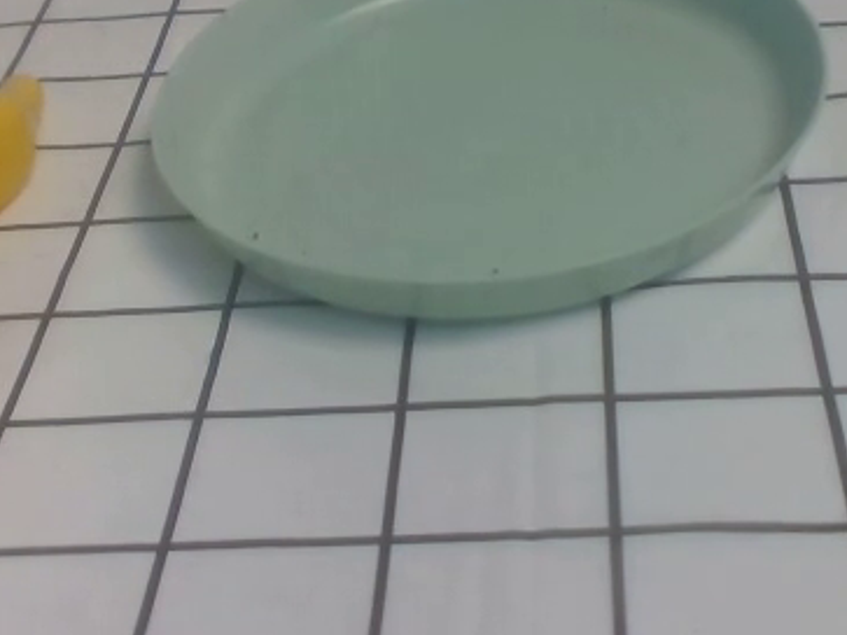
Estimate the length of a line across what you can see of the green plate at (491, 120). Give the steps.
Actual size ≈ 18.9 cm
Edge pixels: (153, 149), (823, 93)
Size in the image = √((823 − 153)² + (149 − 93)²) = 672 px
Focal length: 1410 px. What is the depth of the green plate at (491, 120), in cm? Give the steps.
Distance = focal length × actual size / size in the image = 1410 × 18.9 / 672 = 39.7 cm
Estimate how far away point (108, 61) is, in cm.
48.9
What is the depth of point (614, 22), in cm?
45.9
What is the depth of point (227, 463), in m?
0.33
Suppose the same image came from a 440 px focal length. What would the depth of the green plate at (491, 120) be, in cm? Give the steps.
Distance = focal length × actual size / size in the image = 440 × 18.9 / 672 = 12.4 cm
